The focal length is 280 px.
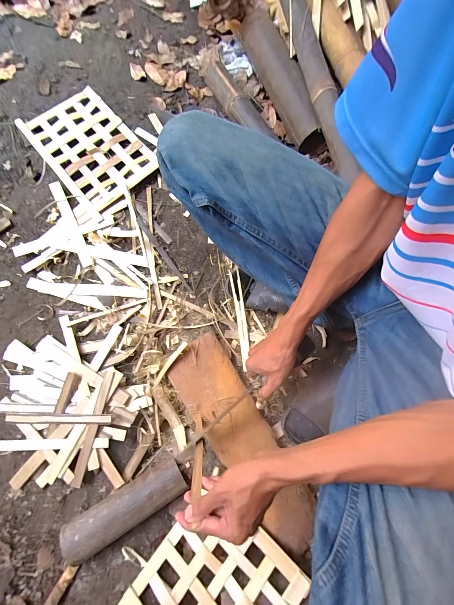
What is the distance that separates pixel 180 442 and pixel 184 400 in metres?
0.09

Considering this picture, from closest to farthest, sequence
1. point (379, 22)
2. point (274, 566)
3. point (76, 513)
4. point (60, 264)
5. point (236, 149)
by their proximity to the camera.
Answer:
point (236, 149) < point (274, 566) < point (76, 513) < point (60, 264) < point (379, 22)

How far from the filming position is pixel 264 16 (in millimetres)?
779

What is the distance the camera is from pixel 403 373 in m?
0.36

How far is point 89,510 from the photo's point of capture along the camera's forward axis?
0.53m

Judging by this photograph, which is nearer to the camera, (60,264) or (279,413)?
(279,413)

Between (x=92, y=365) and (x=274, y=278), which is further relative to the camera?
(x=92, y=365)

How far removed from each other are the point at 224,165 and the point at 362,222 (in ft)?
0.62

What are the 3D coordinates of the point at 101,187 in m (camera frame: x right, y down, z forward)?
(-0.314, -0.287, 0.691)

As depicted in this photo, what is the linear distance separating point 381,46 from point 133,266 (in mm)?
561

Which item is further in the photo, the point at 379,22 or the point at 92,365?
the point at 379,22

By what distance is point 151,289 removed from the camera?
647 mm

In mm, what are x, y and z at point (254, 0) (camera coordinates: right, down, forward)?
(84, -904, 832)

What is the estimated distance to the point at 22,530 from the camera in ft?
1.74

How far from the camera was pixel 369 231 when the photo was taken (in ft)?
1.07

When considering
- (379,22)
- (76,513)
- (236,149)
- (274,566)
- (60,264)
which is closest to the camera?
(236,149)

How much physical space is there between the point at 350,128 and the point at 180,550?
0.72 meters

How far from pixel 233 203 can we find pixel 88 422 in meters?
0.50

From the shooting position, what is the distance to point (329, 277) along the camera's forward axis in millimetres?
368

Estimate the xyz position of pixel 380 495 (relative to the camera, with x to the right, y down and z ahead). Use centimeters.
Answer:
(16.0, 20.2, 29.5)

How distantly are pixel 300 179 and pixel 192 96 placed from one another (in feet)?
2.04

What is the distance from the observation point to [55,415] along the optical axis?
0.56 metres

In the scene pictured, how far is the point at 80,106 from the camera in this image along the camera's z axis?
750 mm
